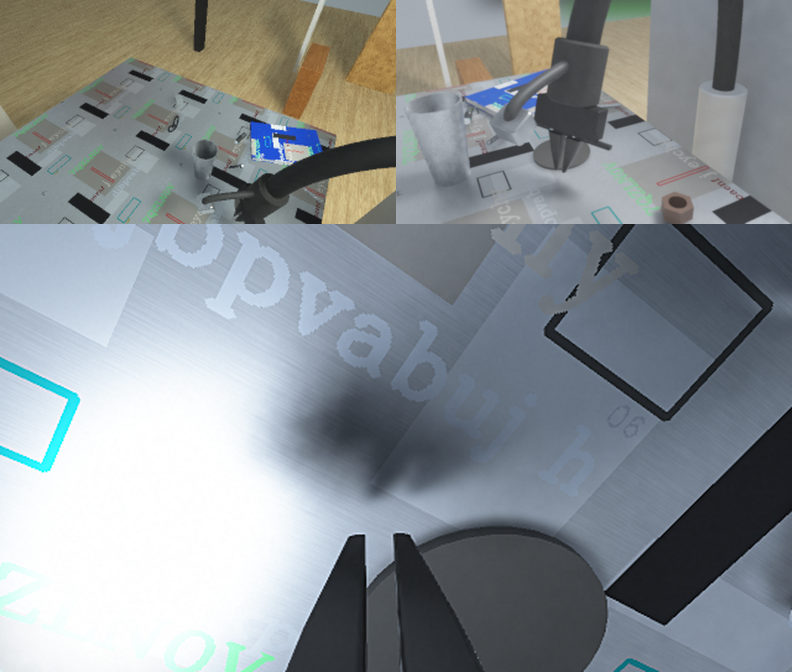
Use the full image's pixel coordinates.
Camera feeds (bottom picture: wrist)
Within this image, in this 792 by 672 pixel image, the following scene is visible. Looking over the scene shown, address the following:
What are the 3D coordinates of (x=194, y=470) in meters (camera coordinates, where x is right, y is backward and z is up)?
(-0.053, -0.117, -0.005)

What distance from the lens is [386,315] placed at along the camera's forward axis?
10.7 cm

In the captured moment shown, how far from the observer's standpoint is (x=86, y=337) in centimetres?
9.9

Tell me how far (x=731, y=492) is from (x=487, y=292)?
0.101 meters

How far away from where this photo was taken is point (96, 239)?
0.298 ft

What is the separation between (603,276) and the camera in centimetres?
11.0

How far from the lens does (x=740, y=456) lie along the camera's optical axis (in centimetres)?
14.0

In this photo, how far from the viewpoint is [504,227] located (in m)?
0.102

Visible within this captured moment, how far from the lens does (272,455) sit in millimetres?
118

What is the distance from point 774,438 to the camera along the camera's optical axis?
0.453 feet

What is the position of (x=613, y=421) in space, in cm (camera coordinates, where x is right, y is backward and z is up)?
(5.9, -12.8, 0.8)

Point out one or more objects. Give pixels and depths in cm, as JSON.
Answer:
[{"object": "coaster", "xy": [504, 613], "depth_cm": 14.9}]
